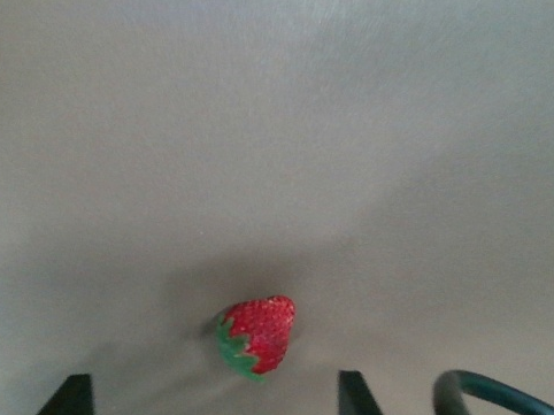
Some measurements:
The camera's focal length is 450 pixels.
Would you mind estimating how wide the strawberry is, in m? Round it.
0.03 m

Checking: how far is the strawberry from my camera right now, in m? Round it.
0.19 m

